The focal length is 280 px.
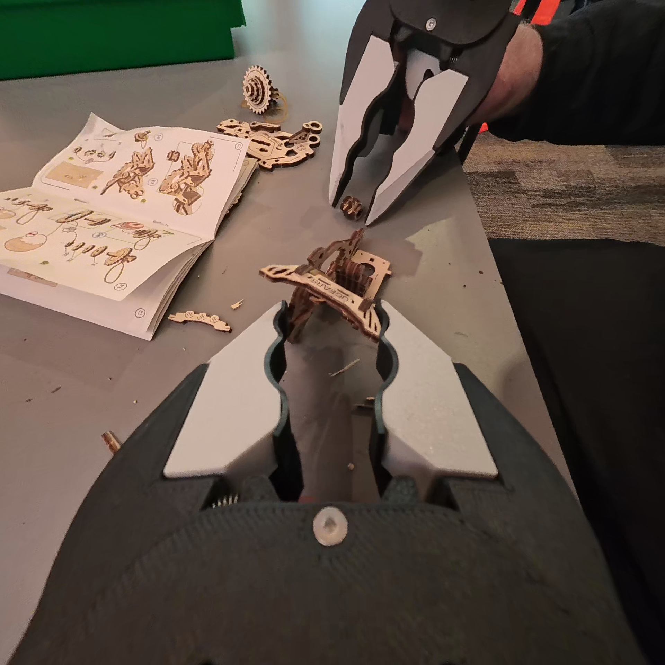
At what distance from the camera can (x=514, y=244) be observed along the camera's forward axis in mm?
262

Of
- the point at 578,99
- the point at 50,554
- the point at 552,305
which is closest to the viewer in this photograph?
the point at 50,554

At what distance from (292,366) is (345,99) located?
187mm

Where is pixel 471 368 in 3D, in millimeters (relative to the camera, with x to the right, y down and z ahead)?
(90, 23, 179)

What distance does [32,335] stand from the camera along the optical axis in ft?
0.59

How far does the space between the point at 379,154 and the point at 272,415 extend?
26.6cm

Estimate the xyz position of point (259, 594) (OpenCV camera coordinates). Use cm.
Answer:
(-1.1, 3.9, 4.2)

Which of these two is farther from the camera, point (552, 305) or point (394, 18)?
point (552, 305)

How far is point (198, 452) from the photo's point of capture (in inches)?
2.57

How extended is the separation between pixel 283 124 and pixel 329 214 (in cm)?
12.3

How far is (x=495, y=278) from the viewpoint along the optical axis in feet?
0.68

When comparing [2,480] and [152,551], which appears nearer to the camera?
[152,551]

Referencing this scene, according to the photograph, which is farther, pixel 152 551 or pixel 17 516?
pixel 17 516

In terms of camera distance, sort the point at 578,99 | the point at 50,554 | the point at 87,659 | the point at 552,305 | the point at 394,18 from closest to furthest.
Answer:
1. the point at 87,659
2. the point at 50,554
3. the point at 394,18
4. the point at 552,305
5. the point at 578,99

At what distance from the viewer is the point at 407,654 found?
1.44 inches

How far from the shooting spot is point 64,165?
0.23 metres

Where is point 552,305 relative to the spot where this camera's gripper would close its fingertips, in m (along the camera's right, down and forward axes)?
(0.164, -0.005, 0.056)

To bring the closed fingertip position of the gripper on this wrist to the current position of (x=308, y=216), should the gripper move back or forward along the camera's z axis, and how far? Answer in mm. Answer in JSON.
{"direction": "forward", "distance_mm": 74}

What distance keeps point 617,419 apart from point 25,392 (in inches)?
14.04

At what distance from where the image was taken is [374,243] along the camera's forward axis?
216 millimetres

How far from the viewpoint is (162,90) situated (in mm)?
287

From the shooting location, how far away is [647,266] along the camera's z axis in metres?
0.23

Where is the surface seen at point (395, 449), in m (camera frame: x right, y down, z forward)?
(0.015, 0.028, 0.068)

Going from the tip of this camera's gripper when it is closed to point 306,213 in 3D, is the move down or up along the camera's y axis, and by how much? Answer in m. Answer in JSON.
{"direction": "up", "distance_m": 0.081}

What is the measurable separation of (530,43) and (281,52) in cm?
25.8

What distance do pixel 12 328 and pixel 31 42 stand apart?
29.7 centimetres

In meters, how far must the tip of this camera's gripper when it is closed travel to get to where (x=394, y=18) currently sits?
0.18
